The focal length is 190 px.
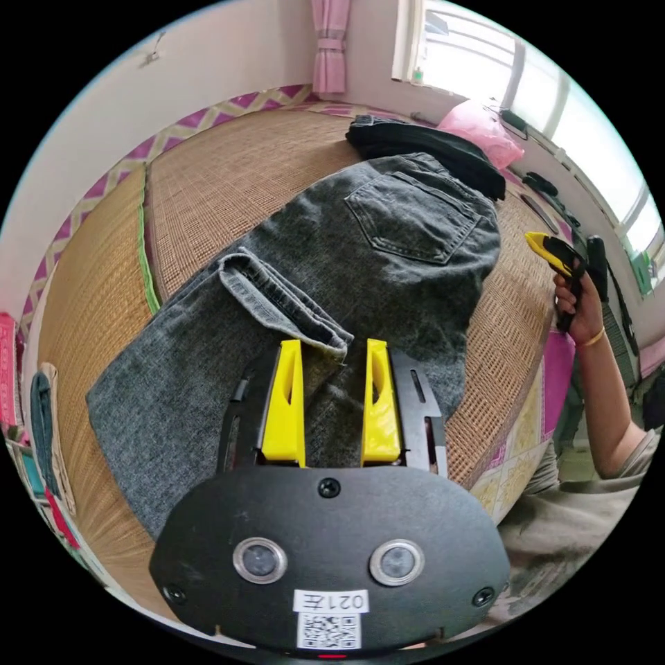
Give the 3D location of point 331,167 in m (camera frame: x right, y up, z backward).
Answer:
(-0.012, 0.511, -0.448)

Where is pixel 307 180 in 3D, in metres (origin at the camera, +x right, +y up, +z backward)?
(-0.074, 0.423, -0.417)

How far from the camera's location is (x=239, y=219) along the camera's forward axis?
357mm

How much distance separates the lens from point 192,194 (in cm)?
41.3

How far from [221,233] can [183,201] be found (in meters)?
0.306

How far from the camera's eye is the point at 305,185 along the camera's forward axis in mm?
406

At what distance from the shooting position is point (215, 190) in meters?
0.411

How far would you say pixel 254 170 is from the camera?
1.466 ft

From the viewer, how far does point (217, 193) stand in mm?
404

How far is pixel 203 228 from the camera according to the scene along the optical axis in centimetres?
35.1

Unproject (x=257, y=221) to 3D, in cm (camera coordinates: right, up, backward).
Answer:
(-16.6, 24.9, -35.1)

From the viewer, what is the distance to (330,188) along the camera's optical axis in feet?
0.960

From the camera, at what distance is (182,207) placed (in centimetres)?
39.1
